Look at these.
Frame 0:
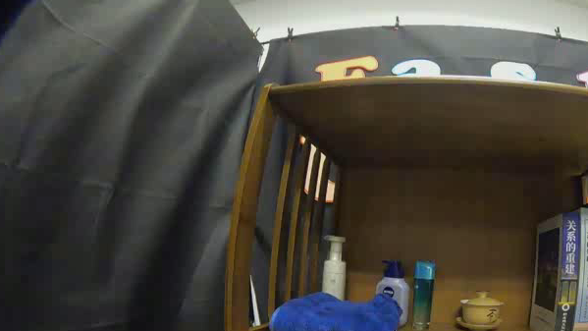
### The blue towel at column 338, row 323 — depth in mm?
353 mm

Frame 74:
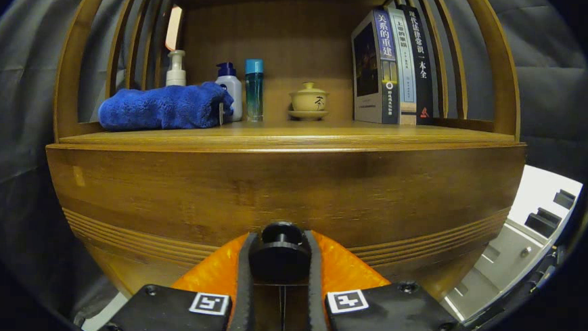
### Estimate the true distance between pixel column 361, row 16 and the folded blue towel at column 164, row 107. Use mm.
536 mm

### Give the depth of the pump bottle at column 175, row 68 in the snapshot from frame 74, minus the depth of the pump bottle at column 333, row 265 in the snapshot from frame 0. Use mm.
-200 mm

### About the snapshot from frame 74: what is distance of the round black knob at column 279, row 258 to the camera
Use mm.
114 mm

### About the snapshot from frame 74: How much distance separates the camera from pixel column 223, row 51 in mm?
446 mm

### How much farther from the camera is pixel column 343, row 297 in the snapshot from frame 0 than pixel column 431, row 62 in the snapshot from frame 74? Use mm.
278 mm

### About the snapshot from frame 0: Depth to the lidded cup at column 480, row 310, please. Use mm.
414 mm

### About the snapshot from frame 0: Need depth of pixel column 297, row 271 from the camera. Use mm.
514 mm

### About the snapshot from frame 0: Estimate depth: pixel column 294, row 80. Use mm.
1478 mm

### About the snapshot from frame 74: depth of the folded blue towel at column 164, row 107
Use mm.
213 mm

